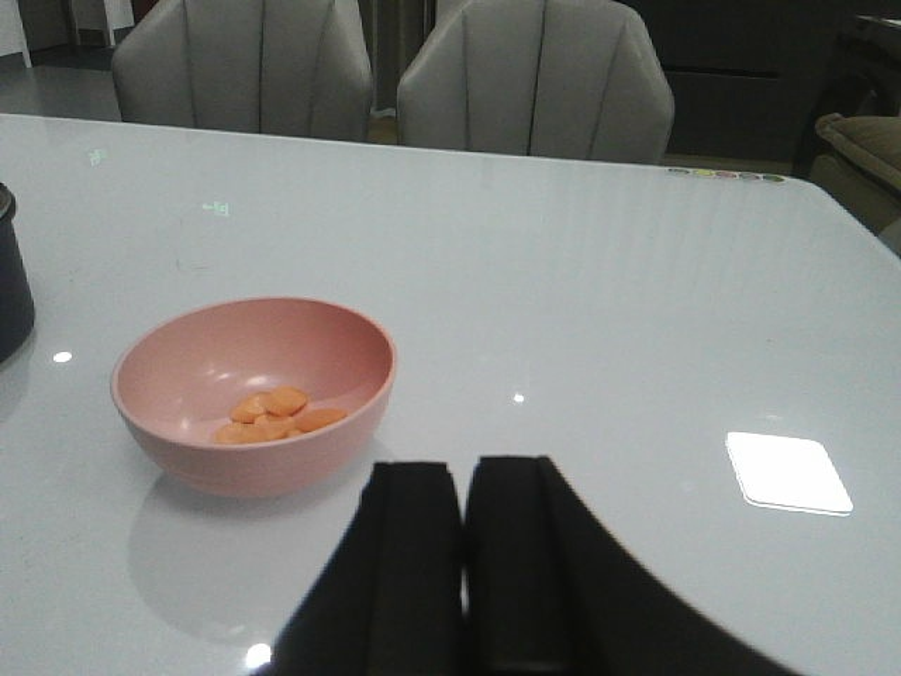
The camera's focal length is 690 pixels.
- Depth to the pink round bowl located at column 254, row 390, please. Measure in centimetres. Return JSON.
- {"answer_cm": 39.2}
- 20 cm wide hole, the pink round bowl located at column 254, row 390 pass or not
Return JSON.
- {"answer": true}
